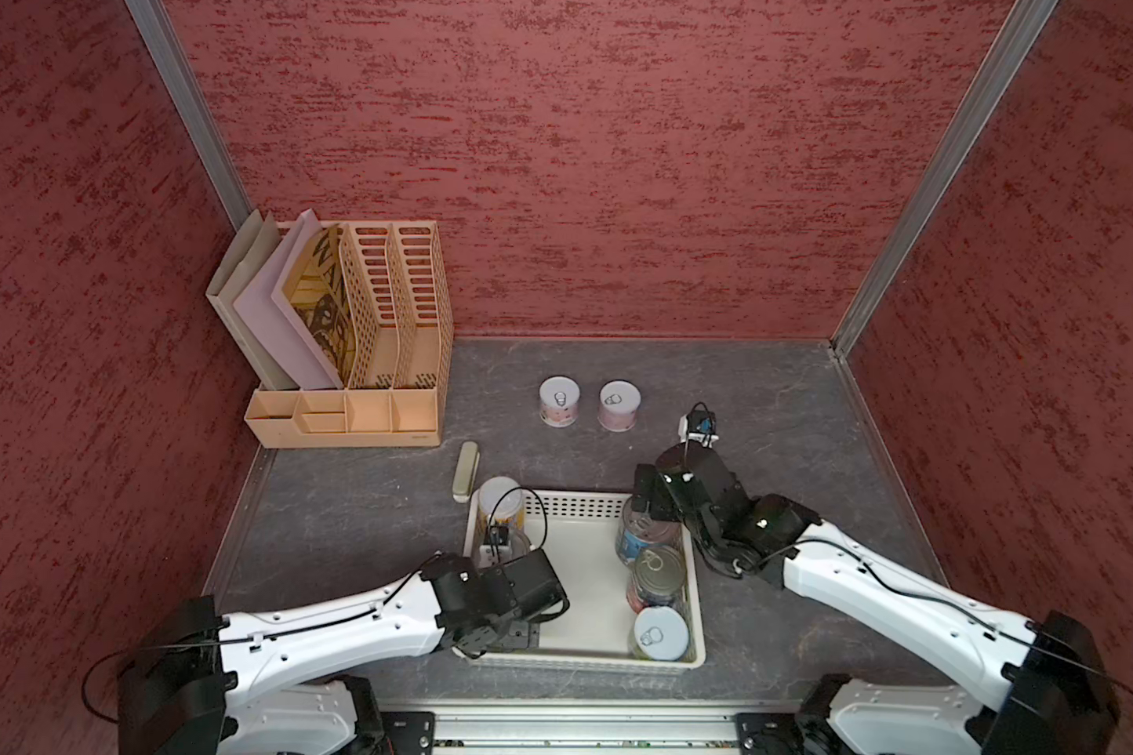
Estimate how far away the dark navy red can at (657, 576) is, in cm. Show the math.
Edge pixels: (657, 545), (657, 606)
Physical span ≈ 8.3 cm
Apparent span = 606 - 545 = 61 px
Focal length ≈ 570 px
Depth = focal length · physical span / apparent span = 570 · 8.3 / 61 = 77.6 cm
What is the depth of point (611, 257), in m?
1.101
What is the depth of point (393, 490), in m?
0.997
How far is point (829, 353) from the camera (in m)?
1.252
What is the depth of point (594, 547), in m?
0.949
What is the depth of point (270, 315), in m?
0.901
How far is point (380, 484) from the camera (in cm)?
100.8
